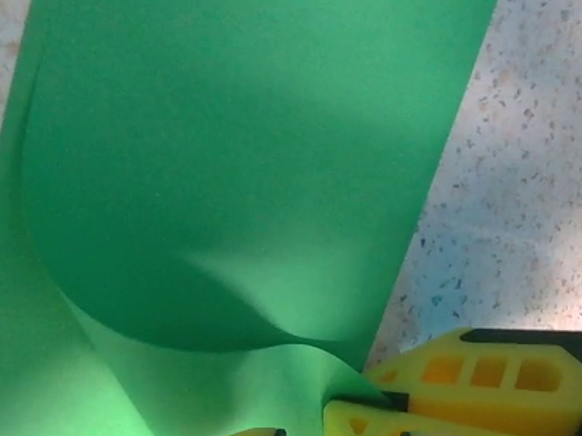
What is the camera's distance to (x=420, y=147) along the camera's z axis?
0.142 meters

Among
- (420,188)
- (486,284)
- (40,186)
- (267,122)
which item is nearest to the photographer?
(40,186)

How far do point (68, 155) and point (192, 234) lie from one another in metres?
0.028

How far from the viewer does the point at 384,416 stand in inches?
5.01

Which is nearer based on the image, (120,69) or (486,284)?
(120,69)

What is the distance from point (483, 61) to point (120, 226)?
4.12 inches

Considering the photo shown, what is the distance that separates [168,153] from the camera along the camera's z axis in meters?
0.106

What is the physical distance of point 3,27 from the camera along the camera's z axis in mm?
88

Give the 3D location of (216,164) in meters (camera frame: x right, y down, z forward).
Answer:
(-0.014, -0.010, 0.112)

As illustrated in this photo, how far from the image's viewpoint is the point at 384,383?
138 mm

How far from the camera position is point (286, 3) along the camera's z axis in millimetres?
113

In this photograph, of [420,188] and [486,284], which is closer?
[420,188]

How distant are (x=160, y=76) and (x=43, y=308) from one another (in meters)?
0.046

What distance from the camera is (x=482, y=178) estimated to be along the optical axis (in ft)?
0.523

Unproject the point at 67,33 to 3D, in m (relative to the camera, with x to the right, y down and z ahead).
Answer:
(-0.036, -0.029, 0.092)

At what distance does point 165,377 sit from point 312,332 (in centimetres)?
3.8

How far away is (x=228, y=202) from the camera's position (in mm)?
115

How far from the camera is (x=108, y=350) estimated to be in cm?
10.7

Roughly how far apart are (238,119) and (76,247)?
3.9 cm

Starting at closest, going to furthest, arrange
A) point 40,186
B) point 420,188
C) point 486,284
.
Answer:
1. point 40,186
2. point 420,188
3. point 486,284

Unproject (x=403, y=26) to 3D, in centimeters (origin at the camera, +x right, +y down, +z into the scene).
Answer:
(2.7, -4.5, 13.0)

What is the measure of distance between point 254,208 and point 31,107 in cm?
4.6

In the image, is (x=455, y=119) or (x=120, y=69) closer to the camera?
(x=120, y=69)
